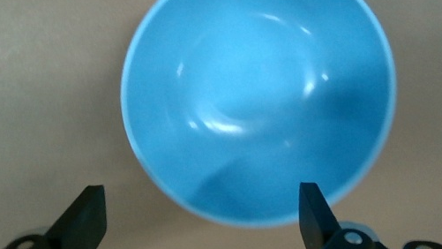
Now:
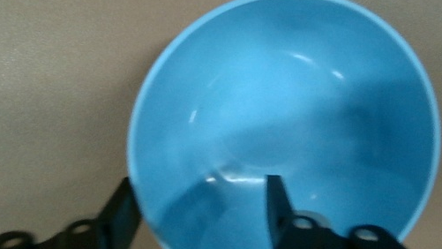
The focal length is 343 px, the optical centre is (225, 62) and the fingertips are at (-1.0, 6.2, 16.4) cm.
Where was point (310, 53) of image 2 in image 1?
[288, 18]
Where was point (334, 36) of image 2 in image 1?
[311, 4]
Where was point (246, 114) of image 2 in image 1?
[229, 73]
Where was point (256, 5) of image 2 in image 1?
out of view
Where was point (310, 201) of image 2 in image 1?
[285, 148]
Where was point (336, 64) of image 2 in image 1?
[313, 32]
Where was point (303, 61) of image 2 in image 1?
[282, 25]
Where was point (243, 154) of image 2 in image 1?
[227, 110]
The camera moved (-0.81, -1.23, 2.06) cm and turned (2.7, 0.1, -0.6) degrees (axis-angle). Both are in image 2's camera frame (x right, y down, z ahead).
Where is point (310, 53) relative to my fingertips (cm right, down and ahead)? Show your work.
Match in image 1: (288, 18)
Lens distortion: small
Without the rotation = (288, 18) rotated by (-2.7, -0.1, 0.6) degrees = (287, 35)
Disparity in x = 287 - 310 = -23 px
Pixels from centre = 287 - 225 = 62 px
Depth = (focal length * move right - pixels from centre * move ahead) / disparity = (343 * (-0.81) - 62 * 2.06) / (-23) = (-277.83 - 127.72) / (-23) = -405.55 / (-23) = 17.6 cm
Right of the camera = (x - centre x) * depth / focal length = (310 - 225) * 17.6 / 343 = 4.4 cm
Down from the camera = (y - centre y) * depth / focal length = (53 - 62) * 17.6 / 343 = -0.5 cm
From the fingertips = (right, down, depth) - fingertips = (4.4, -0.5, 17.6) - (-1.0, 6.2, 16.4) = (5.4, -6.7, 1.2) cm
Would closing now pinch that exact spot? no
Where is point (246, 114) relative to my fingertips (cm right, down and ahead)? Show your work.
Match in image 1: (229, 73)
Lens distortion: small
Without the rotation = (229, 73) rotated by (-2.7, -0.1, 0.6) degrees = (228, 89)
Disparity in y = 89 - 114 = -25 px
Pixels from centre = 89 - 62 = 27 px
Depth = (focal length * move down - pixels from centre * move ahead) / disparity = (343 * (-1.23) - 27 * 2.06) / (-25) = (-421.89 - 55.62) / (-25) = -477.51 / (-25) = 19.1 cm
Right of the camera = (x - centre x) * depth / focal length = (246 - 225) * 19.1 / 343 = 1.2 cm
Down from the camera = (y - centre y) * depth / focal length = (114 - 62) * 19.1 / 343 = 2.9 cm
From the fingertips = (right, down, depth) - fingertips = (1.2, 2.9, 19.1) - (-1.0, 6.2, 16.4) = (2.2, -3.3, 2.7) cm
Would closing now pinch that exact spot? no
